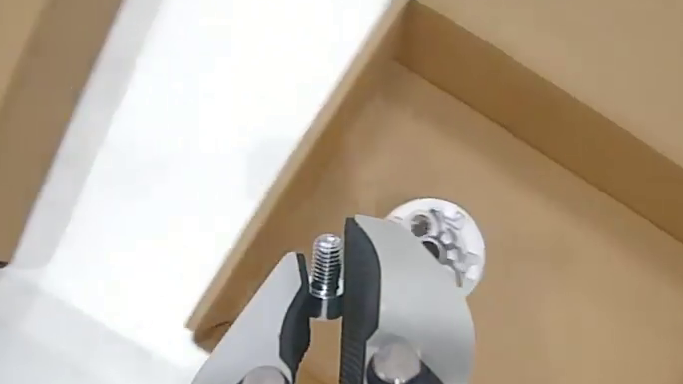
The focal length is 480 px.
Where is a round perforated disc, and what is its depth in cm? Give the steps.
Position in the image: (453, 249)
Endpoints: (412, 200), (482, 270)
Size in the image = √((482 − 412)² + (270 − 200)²) = 99 px
Real size ≈ 5.2 cm
Depth = focal length × real size ÷ size in the image = 480 × 5.2 ÷ 99 = 25.2 cm
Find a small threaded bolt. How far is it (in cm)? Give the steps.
Position in the image: (324, 278)
Endpoints: (326, 234), (326, 319)
Size in the image = 319 − 234 = 85 px
Real size ≈ 2.1 cm
Depth = focal length × real size ÷ size in the image = 480 × 2.1 ÷ 85 = 11.9 cm
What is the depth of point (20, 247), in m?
0.32
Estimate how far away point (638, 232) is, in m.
0.30
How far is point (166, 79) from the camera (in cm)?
31.9
